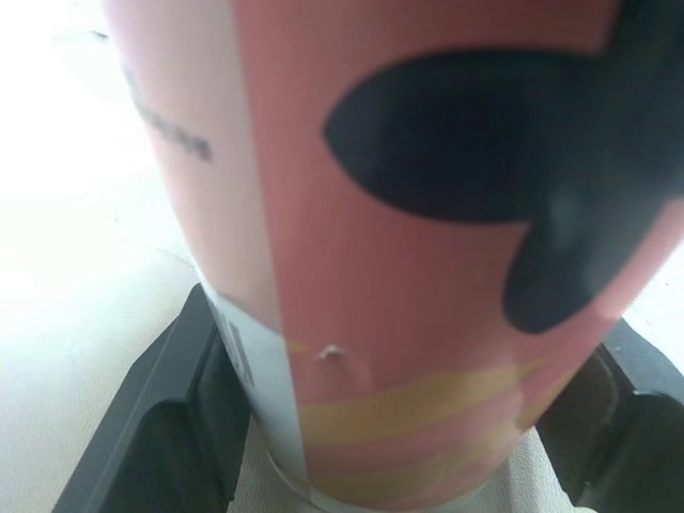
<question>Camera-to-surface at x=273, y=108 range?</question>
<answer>Around 37 mm.</answer>
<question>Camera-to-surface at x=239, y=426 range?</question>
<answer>Around 69 mm.</answer>
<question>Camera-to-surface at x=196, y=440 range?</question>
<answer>Around 59 mm.</answer>
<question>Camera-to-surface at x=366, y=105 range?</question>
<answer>Around 36 mm.</answer>
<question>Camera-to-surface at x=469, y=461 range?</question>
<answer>Around 62 mm.</answer>
